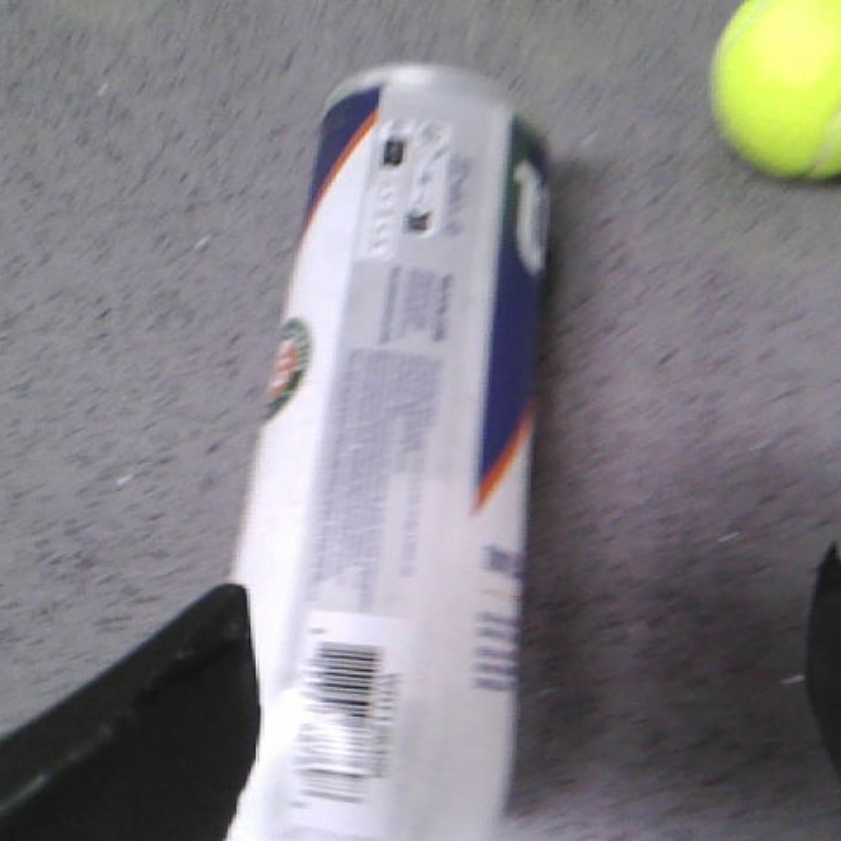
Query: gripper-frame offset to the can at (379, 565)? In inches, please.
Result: 1.4 inches to the left, 1.4 inches down, 3.1 inches forward
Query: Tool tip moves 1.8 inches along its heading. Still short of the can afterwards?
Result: yes
